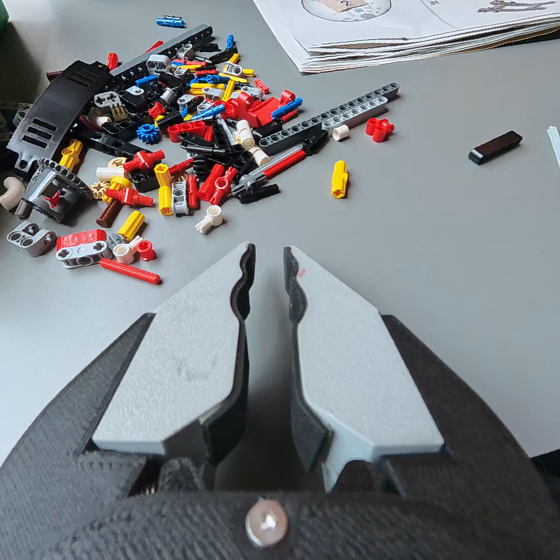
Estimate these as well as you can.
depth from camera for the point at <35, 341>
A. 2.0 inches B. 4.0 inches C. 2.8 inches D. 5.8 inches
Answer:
D.
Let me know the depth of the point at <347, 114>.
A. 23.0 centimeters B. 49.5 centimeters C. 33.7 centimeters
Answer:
A.
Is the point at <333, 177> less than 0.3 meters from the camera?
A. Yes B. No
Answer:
A.
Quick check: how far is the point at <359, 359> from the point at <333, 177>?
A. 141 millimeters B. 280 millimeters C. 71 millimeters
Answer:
A.
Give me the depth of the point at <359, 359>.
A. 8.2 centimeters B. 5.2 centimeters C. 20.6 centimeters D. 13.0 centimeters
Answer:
A.
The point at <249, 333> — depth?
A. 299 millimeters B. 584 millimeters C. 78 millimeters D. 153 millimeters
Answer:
D.
